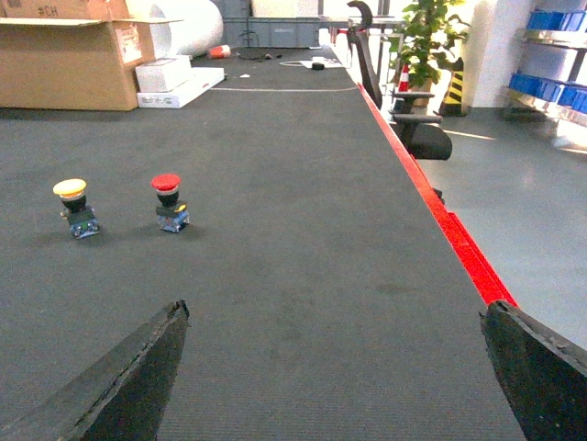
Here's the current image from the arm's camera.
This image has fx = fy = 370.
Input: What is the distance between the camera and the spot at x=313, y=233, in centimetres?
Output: 54.5 centimetres.
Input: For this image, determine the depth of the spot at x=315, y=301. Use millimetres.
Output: 418 millimetres.
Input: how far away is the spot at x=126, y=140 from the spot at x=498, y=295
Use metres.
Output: 0.874 metres.
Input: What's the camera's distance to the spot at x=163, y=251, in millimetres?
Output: 500 millimetres.
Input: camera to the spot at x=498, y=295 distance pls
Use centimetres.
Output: 43.6 centimetres.
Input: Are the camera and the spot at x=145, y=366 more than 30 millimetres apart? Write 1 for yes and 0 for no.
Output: 1
